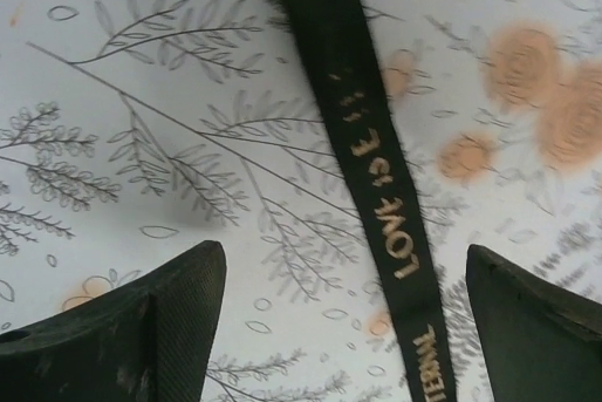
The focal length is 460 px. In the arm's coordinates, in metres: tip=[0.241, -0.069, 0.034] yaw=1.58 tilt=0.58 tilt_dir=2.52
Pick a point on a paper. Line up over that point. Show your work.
Paper: pixel (145, 123)
Going straight down, the gripper lands at: (320, 219)
Offset right in the image ≈ -0.054 m
Offset up in the image ≈ 0.042 m
Image right, in the arm's axes = (cos(yaw), sin(yaw)) = (cos(1.58), sin(1.58)) = (-0.009, 1.000)
Image up, in the arm's axes = (-sin(yaw), cos(yaw)) = (-1.000, -0.009)
Move = offset right × image right + offset up × image up = -0.054 × (-0.009, 1.000) + 0.042 × (-1.000, -0.009) = (-0.042, -0.054) m
Goal = tip + move = (0.241, -0.069) + (-0.042, -0.054) = (0.199, -0.123) m
Distance to move = √((-0.042)² + (-0.054)²) = 0.068 m
Lined up before moving (within 0.02 m)? 0.068 ≥ 0.02, so no
